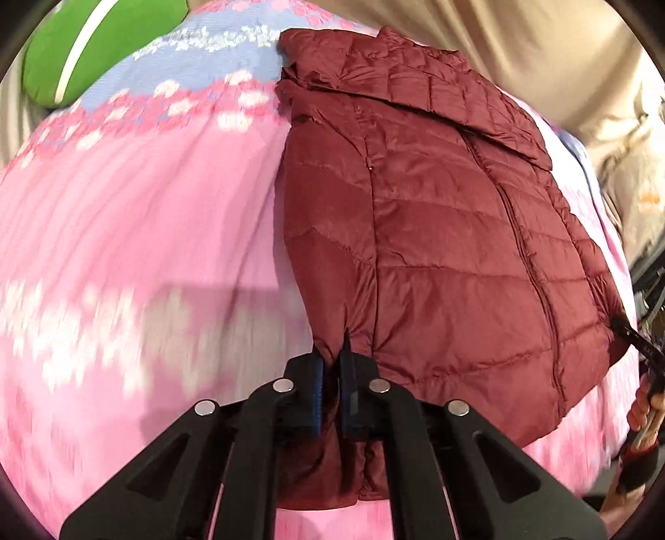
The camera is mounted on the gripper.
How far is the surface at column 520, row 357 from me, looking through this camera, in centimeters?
~13.7 cm

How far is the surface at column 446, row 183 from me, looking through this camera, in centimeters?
~18.8 cm

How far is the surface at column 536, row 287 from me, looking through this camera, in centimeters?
~16.4 cm

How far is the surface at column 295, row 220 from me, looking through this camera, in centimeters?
~13.8 cm

